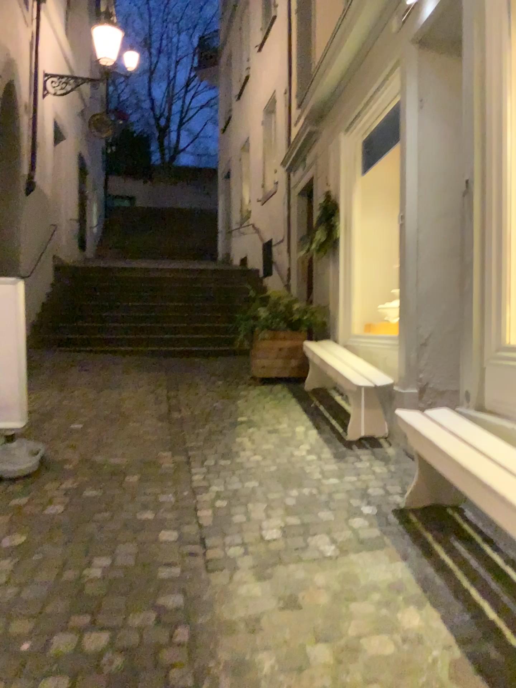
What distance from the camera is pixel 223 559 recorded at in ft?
8.00

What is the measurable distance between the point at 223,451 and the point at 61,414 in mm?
1496

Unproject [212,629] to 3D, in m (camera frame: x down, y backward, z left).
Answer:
(1.02, -1.99, 0.16)

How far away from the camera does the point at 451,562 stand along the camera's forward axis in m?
2.33

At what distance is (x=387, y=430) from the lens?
12.9ft

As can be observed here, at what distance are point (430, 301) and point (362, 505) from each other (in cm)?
151

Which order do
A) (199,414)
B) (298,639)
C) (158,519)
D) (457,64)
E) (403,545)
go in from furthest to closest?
(199,414) > (457,64) > (158,519) > (403,545) > (298,639)

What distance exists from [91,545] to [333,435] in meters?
2.04

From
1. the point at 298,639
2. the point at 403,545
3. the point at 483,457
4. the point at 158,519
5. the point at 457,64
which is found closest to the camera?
the point at 298,639

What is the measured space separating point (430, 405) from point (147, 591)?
7.36 ft

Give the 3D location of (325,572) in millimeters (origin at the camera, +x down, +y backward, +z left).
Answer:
(953, -2305, -276)

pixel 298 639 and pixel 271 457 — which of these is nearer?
pixel 298 639

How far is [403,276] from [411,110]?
1072 millimetres

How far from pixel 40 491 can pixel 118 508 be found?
47 centimetres

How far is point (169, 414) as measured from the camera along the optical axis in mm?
4707

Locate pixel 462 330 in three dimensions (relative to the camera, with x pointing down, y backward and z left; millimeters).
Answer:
(-31, -2990, -1076)

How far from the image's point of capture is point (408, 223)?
3836 mm

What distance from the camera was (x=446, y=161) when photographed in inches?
148

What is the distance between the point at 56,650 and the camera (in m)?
1.83

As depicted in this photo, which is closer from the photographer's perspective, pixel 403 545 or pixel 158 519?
pixel 403 545

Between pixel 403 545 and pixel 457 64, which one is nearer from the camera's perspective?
pixel 403 545

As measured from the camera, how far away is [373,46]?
434 cm

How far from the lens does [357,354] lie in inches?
187
